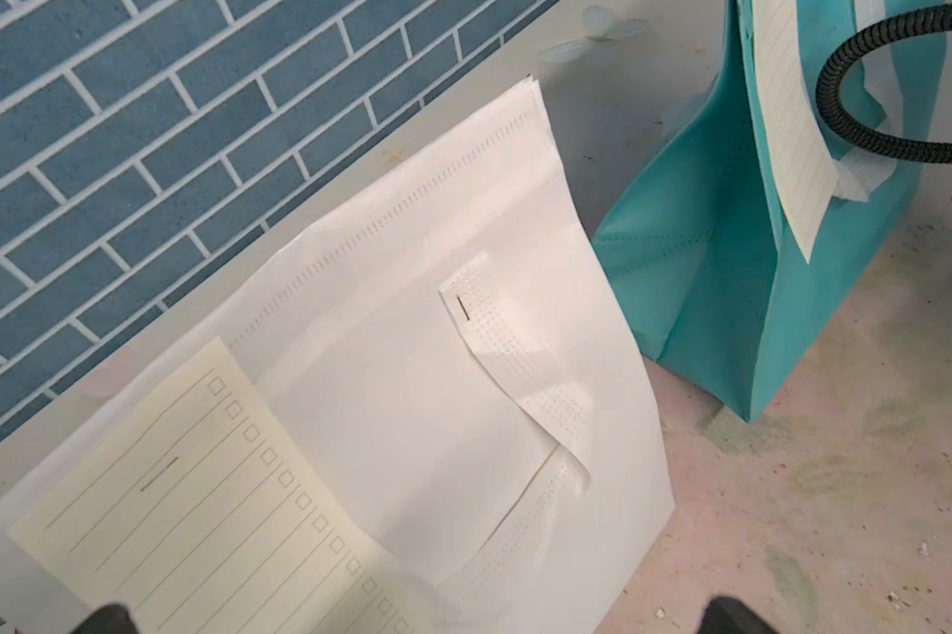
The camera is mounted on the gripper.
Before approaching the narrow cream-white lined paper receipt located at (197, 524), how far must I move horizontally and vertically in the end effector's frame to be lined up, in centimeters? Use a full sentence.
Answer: The sideways and vertical offset from the gripper's axis to the narrow cream-white lined paper receipt located at (197, 524) is 6.3 centimetres left and 4.6 centimetres down.
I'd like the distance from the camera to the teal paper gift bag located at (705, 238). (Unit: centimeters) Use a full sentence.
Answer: The teal paper gift bag has a depth from the camera of 32.5 centimetres.
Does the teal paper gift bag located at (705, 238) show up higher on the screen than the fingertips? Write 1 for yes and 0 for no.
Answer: 1.
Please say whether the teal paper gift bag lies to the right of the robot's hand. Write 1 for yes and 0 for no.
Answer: 1
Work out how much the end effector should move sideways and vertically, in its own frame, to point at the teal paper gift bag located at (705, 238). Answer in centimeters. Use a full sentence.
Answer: To center the teal paper gift bag located at (705, 238) on the tool axis, the gripper moves 16.4 centimetres right and 3.8 centimetres down.
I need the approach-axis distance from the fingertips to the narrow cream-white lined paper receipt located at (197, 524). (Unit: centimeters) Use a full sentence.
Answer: The axial distance from the jaws to the narrow cream-white lined paper receipt located at (197, 524) is 5.7 centimetres.
